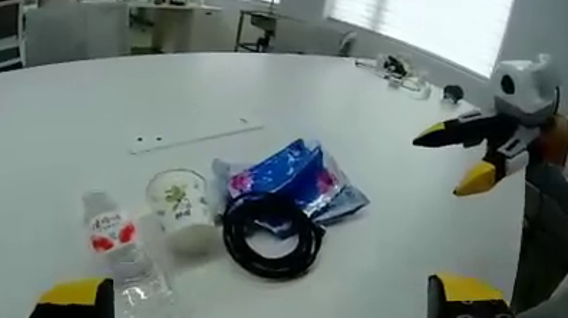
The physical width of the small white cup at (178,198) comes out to 0.05 m.
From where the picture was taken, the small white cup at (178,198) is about 0.31 m away.
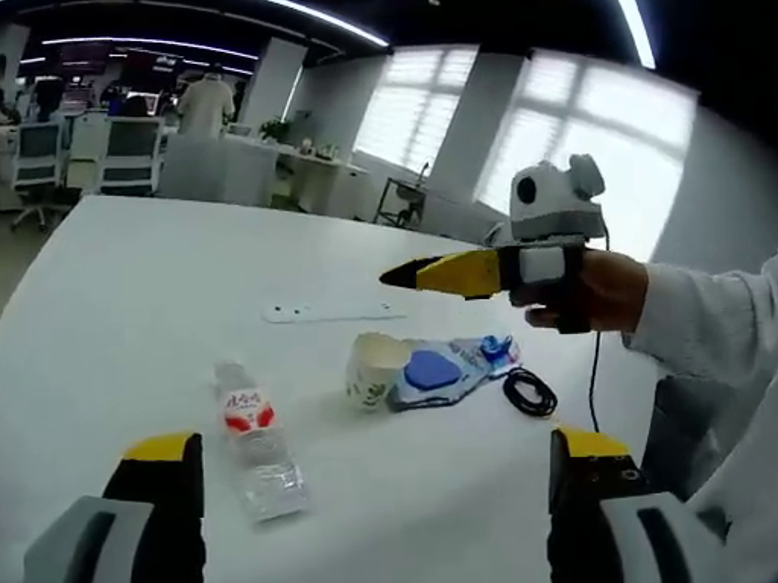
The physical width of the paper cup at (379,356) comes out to 0.06 m.
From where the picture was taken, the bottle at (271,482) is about 0.22 m away.
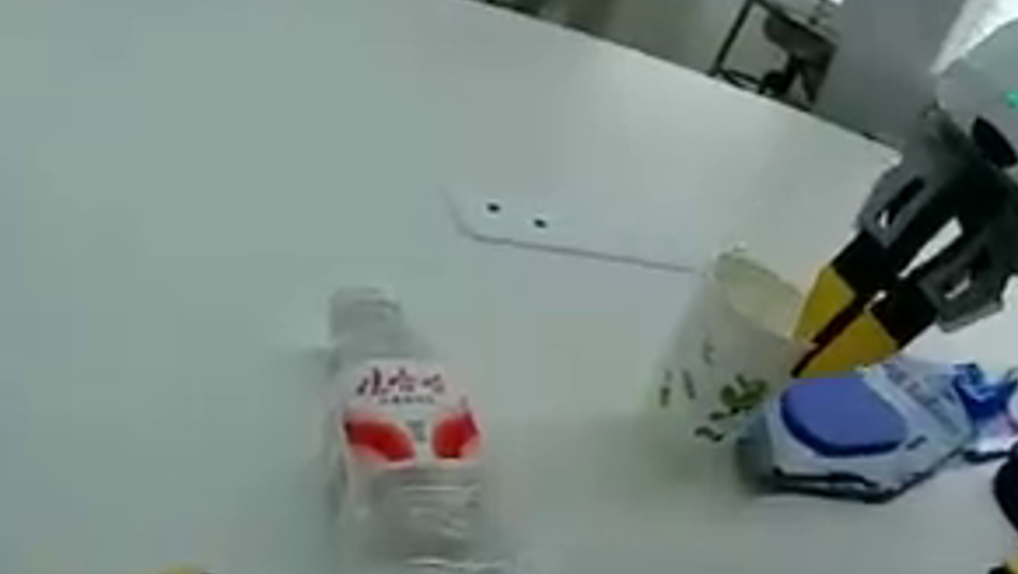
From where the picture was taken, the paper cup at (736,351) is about 0.32 m away.
